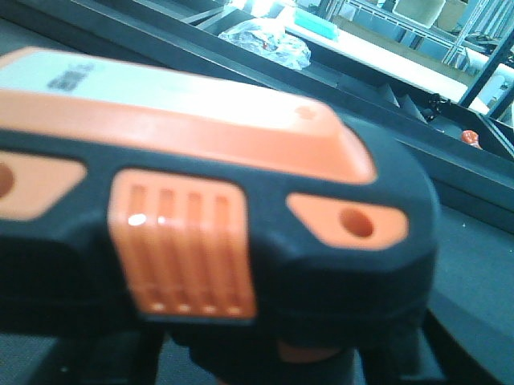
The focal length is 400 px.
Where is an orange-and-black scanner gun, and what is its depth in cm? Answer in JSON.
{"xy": [213, 212], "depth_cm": 5.7}
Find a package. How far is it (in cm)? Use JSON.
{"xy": [263, 36], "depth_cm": 129.0}
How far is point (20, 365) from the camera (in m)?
0.267
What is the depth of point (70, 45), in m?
0.685
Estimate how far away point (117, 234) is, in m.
0.055
